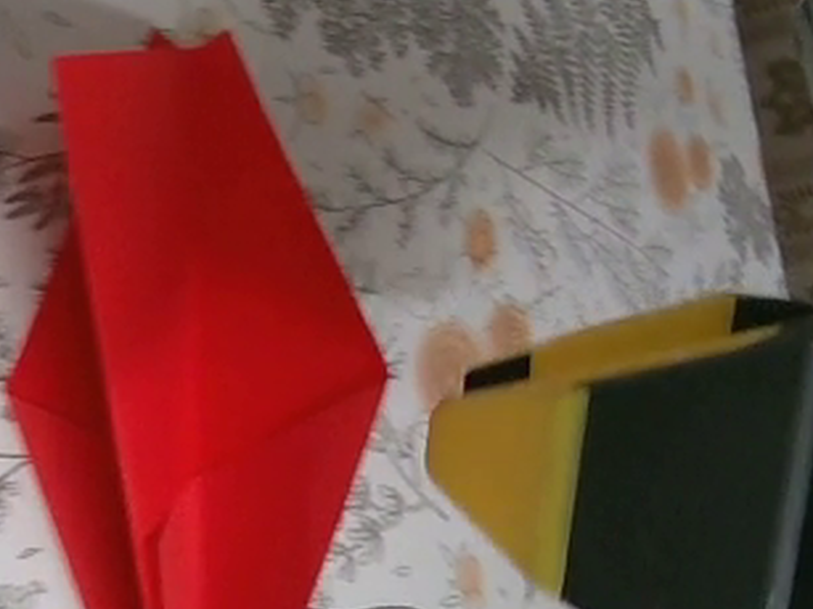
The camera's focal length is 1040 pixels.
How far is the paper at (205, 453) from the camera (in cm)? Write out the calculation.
Actual span ≈ 8.2 cm
Edges: (49, 509), (383, 390)
Span in the image = √((383 − 49)² + (509 − 390)²) = 355 px
Distance from the camera = focal length × actual span / span in the image = 1040 × 8.2 / 355 = 24.0 cm
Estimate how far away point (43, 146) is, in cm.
24.2
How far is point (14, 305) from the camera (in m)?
0.23
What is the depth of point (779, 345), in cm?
15.2
